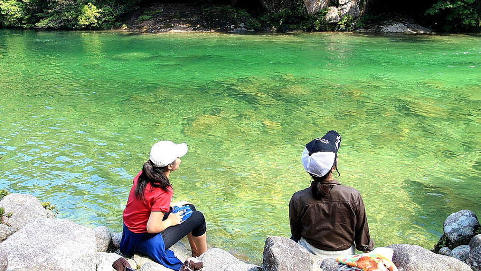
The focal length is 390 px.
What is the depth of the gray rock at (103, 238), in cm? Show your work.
Endpoints: (100, 225), (106, 251)
Real size ≈ 24.3 cm
Size in the image = √((106 − 100)² + (251 − 225)²) = 27 px
Distance = focal length × real size / size in the image = 390 × 24.3 / 27 = 351.0 cm
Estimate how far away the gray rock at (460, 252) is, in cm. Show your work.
Endpoints: (450, 253), (469, 253)
Real size ≈ 15.5 cm
Size in the image = 469 − 450 = 19 px
Distance = focal length × real size / size in the image = 390 × 15.5 / 19 = 318.2 cm
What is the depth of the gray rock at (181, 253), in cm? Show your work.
Endpoints: (174, 244), (188, 258)
Real size ≈ 19.0 cm
Size in the image = √((188 − 174)² + (258 − 244)²) = 20 px
Distance = focal length × real size / size in the image = 390 × 19.0 / 20 = 370.5 cm
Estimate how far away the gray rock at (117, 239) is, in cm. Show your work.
Endpoints: (116, 232), (116, 247)
Real size ≈ 14.6 cm
Size in the image = 247 − 232 = 15 px
Distance = focal length × real size / size in the image = 390 × 14.6 / 15 = 379.6 cm
